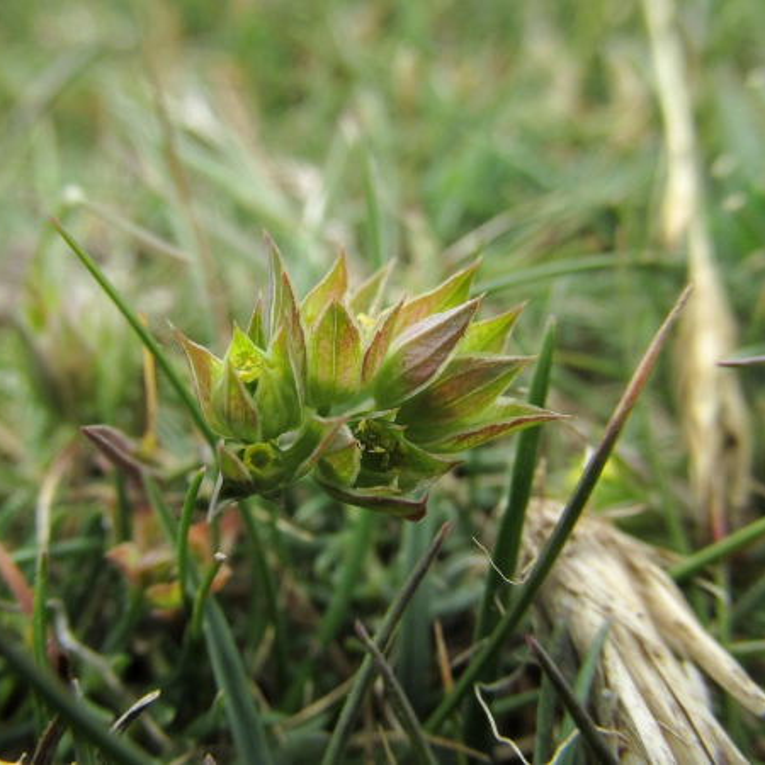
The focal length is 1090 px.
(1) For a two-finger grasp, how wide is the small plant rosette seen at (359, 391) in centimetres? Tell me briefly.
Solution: The small plant rosette seen at (359, 391): about 1 cm.
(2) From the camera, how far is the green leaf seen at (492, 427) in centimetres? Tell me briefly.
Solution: It's roughly 4 cm from the lens.
